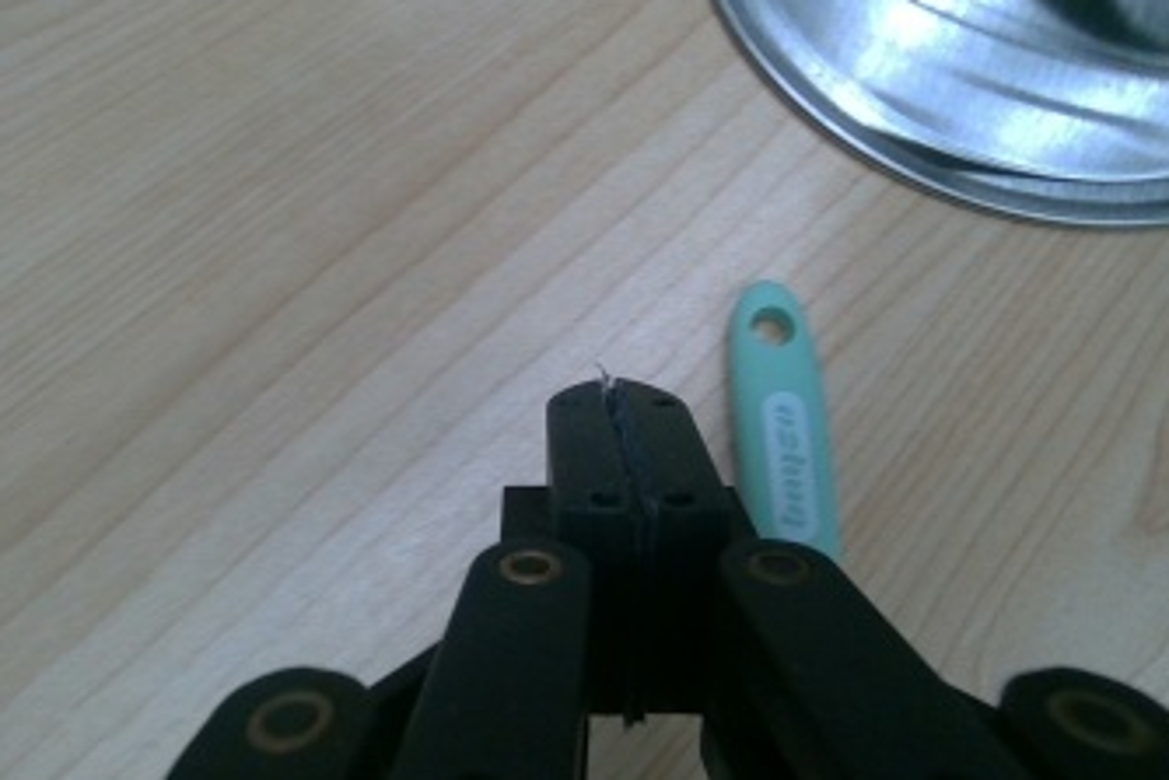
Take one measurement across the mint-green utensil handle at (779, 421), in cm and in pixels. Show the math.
Real span ≈ 1.5 cm
Edges: (733, 426), (823, 417)
Apparent span = √((823 - 733)² + (426 - 417)²) = 90 px
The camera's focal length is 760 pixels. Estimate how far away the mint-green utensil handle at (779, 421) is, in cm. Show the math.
Depth = focal length × real span / apparent span = 760 × 1.5 / 90 = 12.7 cm
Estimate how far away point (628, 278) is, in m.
0.140
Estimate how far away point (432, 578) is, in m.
0.127
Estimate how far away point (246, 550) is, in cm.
12.9
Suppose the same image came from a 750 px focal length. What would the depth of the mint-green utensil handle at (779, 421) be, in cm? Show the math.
Depth = focal length × real span / apparent span = 750 × 1.5 / 90 = 12.5 cm
